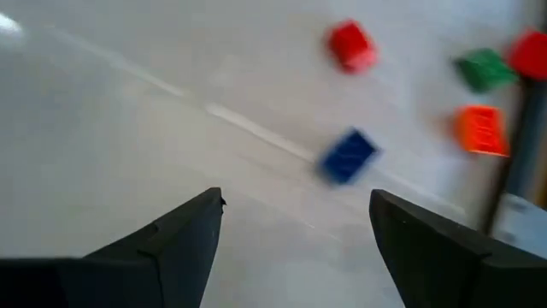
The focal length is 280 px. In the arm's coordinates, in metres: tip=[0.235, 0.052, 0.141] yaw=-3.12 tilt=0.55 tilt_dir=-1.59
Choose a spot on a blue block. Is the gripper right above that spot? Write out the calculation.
Blue block: at (349, 156)
Spot straight below the gripper: (278, 204)
Offset right in the image: about 0.063 m
Offset up in the image: about 0.043 m
Image right, in the arm's axes = (cos(yaw), sin(yaw)) = (cos(-3.12), sin(-3.12)) = (-1.000, -0.022)
Image up, in the arm's axes = (-sin(yaw), cos(yaw)) = (0.022, -1.000)
Move = offset right * image right + offset up * image up = 0.063 * (-1.000, -0.022) + 0.043 * (0.022, -1.000) = (-0.062, -0.044) m
Target = tip + move = (0.235, 0.052) + (-0.062, -0.044) = (0.173, 0.008) m
Length of the move = sqrt((-0.062)^2 + (-0.044)^2) = 0.076 m
Lined up (within 0.02 m)? 0.076 >= 0.02, so no
